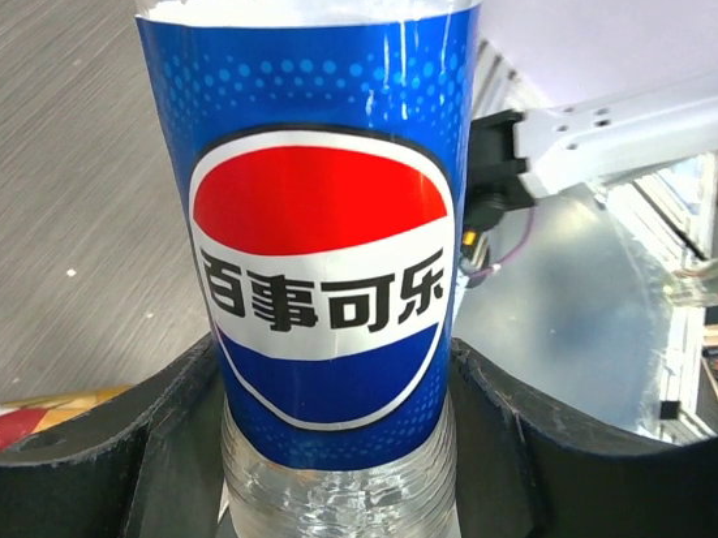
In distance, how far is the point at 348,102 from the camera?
6.5 cm

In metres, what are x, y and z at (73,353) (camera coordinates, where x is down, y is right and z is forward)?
(0.059, -0.199, 0.349)

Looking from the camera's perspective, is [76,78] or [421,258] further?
[76,78]

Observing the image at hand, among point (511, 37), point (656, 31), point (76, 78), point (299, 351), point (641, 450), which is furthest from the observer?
point (511, 37)

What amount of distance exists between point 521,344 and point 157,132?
0.449 metres

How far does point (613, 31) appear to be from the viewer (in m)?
0.643

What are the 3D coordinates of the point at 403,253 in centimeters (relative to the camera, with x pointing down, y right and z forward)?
(-0.2, 0.7, 7.6)

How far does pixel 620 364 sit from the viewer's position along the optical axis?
70.2 cm

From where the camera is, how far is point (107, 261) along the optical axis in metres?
0.377

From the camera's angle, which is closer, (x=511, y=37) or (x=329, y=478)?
(x=329, y=478)

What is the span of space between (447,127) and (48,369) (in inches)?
14.05

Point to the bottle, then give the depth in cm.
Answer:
(329, 224), 7.2 cm

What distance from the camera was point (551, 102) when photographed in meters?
0.754

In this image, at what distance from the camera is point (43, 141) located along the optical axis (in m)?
0.374

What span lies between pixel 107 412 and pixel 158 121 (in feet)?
1.281

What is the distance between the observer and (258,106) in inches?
2.58

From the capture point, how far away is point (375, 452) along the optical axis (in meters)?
0.098
